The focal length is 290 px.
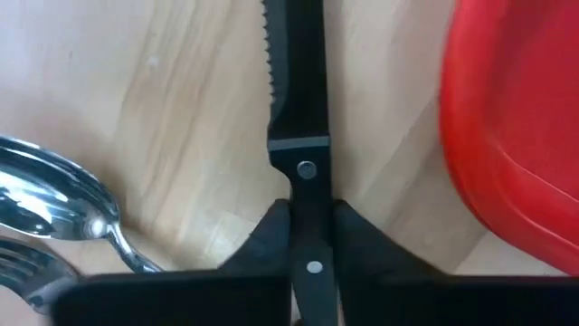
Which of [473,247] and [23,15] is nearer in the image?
[23,15]

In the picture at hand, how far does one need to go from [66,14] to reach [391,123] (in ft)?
0.316

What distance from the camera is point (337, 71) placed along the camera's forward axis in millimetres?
86

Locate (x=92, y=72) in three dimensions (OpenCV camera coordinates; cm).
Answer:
(-5.7, -2.6, 8.3)

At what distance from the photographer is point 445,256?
0.116m

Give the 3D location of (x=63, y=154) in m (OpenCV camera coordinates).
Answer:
(-0.072, -0.003, 0.092)

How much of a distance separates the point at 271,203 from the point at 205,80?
46 mm

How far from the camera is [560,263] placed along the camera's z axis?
0.103m

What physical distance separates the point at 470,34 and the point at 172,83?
0.084 m

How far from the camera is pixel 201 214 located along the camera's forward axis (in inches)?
4.05

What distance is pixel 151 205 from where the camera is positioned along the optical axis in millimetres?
100

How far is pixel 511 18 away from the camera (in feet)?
0.261

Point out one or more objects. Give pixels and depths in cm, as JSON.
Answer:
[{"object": "fork", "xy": [23, 265], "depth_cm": 10.4}, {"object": "spoon", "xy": [57, 201], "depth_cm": 8.9}, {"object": "black-handled knife", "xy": [298, 82], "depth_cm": 8.3}]

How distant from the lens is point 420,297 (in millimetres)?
46

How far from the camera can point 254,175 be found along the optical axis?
3.86 inches

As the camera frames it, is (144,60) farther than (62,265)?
No

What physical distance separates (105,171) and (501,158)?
5.11 inches

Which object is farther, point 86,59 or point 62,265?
point 62,265
